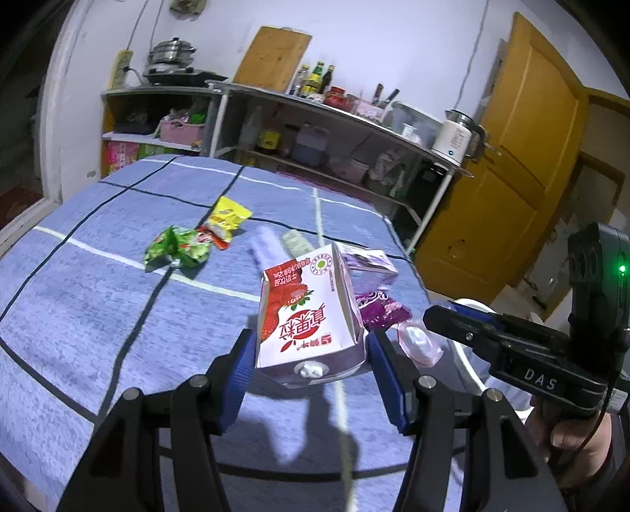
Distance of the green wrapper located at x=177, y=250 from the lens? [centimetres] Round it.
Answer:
~20 centimetres
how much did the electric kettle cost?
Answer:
The photo doesn't show a price, so I can't tell.
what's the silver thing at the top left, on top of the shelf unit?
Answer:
a metal cooking pot
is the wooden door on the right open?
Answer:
Yes, it's standing open.
